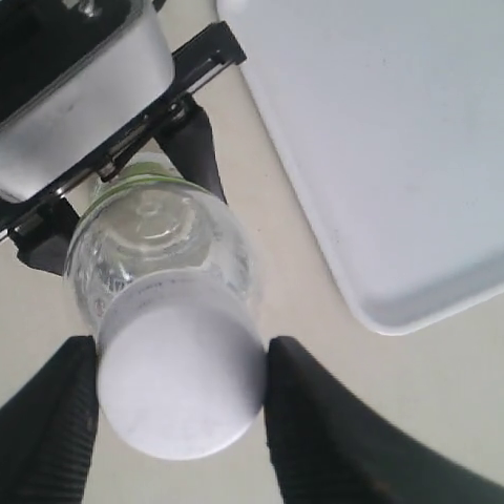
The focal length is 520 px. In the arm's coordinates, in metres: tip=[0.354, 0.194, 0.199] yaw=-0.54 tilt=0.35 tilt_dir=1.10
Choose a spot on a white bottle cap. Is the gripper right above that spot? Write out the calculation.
White bottle cap: pixel (179, 379)
Where the gripper would land: (181, 280)
Error right in the picture: about -0.001 m
Error up in the picture: about 0.007 m, ignoring height (the point only appears below the landing spot because of the viewpoint)
Picture right, in the arm's axes = (cos(yaw), sin(yaw)) = (cos(-0.54), sin(-0.54)) = (0.858, -0.514)
Picture up, in the arm's axes = (-sin(yaw), cos(yaw)) = (0.514, 0.858)
Move = error right * picture right + error up * picture up = -0.001 * (0.858, -0.514) + 0.007 * (0.514, 0.858) = (0.003, 0.007) m
Target = tip + move = (0.354, 0.194) + (0.003, 0.007) = (0.357, 0.201) m
Length of the move = sqrt(0.003^2 + 0.007^2) = 0.008 m
Lined up (within 0.02 m)? 0.008 < 0.02, so yes
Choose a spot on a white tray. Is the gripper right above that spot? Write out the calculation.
White tray: pixel (389, 138)
Where the gripper would land: (181, 280)
Error right in the picture: about 0.136 m
Error up in the picture: about 0.096 m
Picture right, in the arm's axes = (cos(yaw), sin(yaw)) = (cos(-0.54), sin(-0.54)) = (0.858, -0.514)
Picture up, in the arm's axes = (-sin(yaw), cos(yaw)) = (0.514, 0.858)
Move = error right * picture right + error up * picture up = 0.136 * (0.858, -0.514) + 0.096 * (0.514, 0.858) = (0.166, 0.012) m
Target = tip + move = (0.354, 0.194) + (0.166, 0.012) = (0.520, 0.206) m
Length of the move = sqrt(0.166^2 + 0.012^2) = 0.166 m
Lined up (within 0.02 m)? 0.166 >= 0.02, so no
